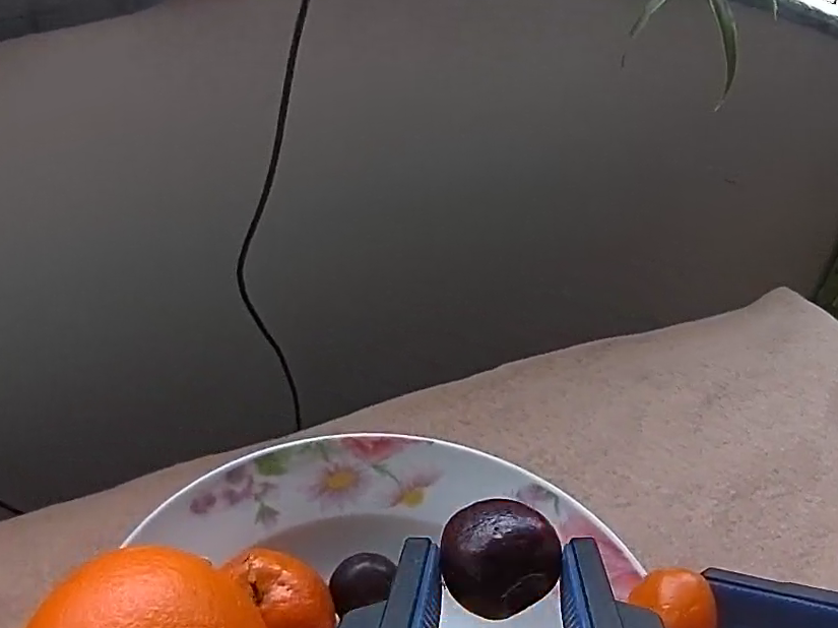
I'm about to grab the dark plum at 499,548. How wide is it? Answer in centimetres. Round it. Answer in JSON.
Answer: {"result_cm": 2}
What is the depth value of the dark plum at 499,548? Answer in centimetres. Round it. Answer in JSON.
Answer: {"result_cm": 11}
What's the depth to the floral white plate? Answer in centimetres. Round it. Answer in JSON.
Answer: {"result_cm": 20}
